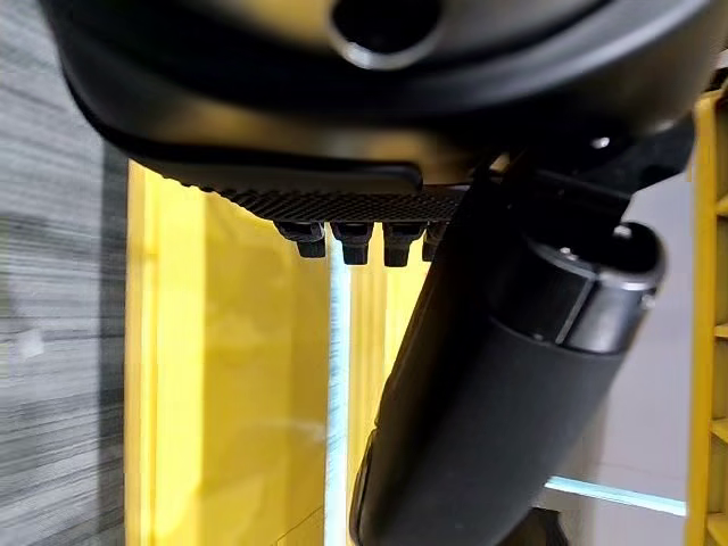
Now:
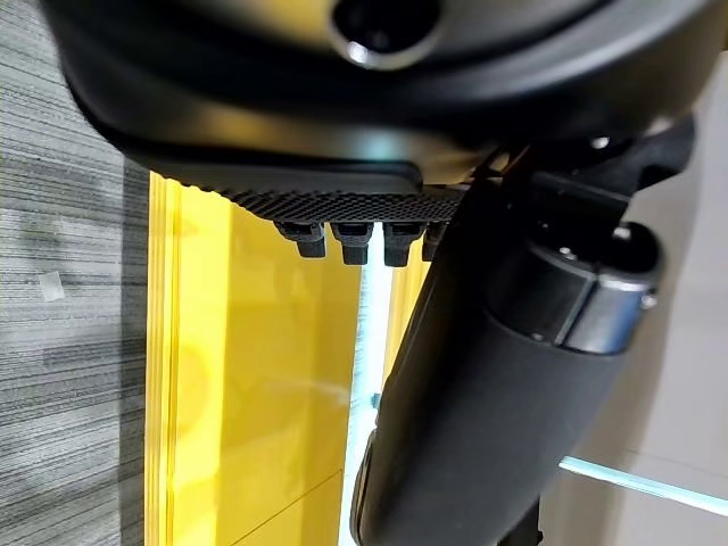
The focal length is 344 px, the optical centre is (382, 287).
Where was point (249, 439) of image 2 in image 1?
[228, 479]
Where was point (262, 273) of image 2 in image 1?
[235, 316]
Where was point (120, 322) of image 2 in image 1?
[97, 373]
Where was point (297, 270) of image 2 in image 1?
[269, 310]
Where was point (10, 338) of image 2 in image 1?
out of view
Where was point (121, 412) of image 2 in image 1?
[99, 462]
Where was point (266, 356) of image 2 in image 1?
[242, 395]
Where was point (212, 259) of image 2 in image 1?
[187, 306]
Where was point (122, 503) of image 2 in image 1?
out of view
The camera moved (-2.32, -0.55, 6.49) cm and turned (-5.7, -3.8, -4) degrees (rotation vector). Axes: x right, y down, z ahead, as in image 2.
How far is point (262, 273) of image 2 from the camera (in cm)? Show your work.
Same point in image 1: (235, 316)
Lens distortion: small
Corrected for the turn = (235, 316) rotated by (5.7, 3.8, 4) degrees = (261, 272)
Disparity in x = 261 - 262 = -1 px, too small to triangulate
Depth by eye ≈ 63.2 cm
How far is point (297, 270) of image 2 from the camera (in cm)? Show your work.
Same point in image 1: (269, 310)
Lens distortion: small
Corrected for the turn = (269, 310) rotated by (5.7, 3.8, 4) degrees = (294, 269)
Disparity in x = 294 - 297 = -3 px, too small to triangulate
Depth by eye ≈ 70.7 cm
